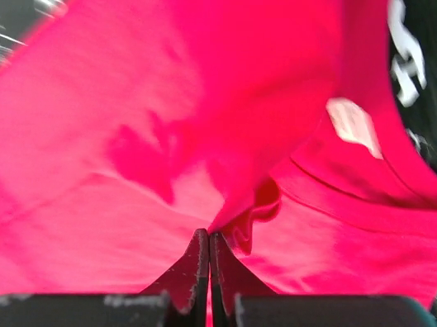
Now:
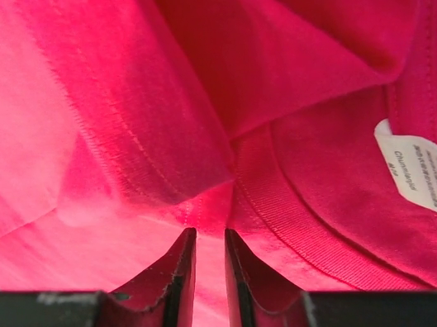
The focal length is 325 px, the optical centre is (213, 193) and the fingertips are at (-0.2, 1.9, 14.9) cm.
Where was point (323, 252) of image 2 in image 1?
[301, 189]
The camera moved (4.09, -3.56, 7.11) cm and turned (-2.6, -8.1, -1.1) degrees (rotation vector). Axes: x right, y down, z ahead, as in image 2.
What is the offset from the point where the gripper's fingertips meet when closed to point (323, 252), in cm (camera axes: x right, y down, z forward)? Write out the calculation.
Same point in image 1: (301, 189)
Lens distortion: small
Corrected for the turn = (301, 189) rotated by (2.6, 8.1, 1.1) degrees = (353, 176)
Disparity in y = 176 - 252 = -76 px
Pixels from centre = 176 - 193 = -17 px
Depth = (focal length × move down - pixels from centre × move ahead) / disparity = (325 × (-3.56) - (-17) × 7.11) / (-76) = (-1157 - (-120.87)) / (-76) = -1036.13 / (-76) = 13.6 cm
Right of the camera = (x - centre x) × depth / focal length = (323 - 213) × 13.6 / 325 = 4.6 cm
Down from the camera = (y - centre y) × depth / focal length = (252 - 193) × 13.6 / 325 = 2.5 cm
From the fingertips = (right, down, depth) - fingertips = (4.6, 2.5, 13.6) - (-0.2, 1.9, 14.9) = (4.8, 0.6, -1.3) cm
Would closing now pinch that exact spot? maybe
